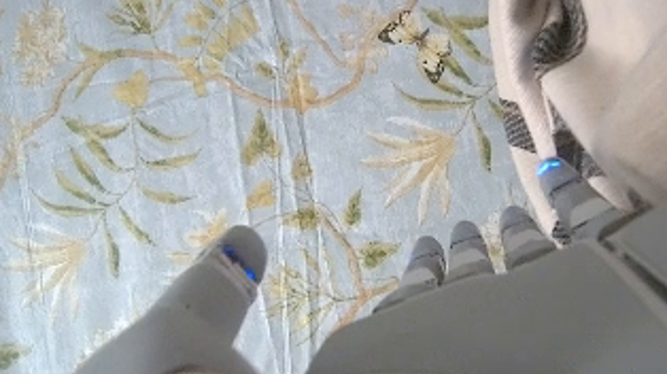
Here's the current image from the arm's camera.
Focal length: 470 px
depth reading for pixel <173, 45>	580 millimetres
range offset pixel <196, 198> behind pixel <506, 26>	287 millimetres
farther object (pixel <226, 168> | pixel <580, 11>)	pixel <226, 168>
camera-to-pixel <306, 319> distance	536 millimetres
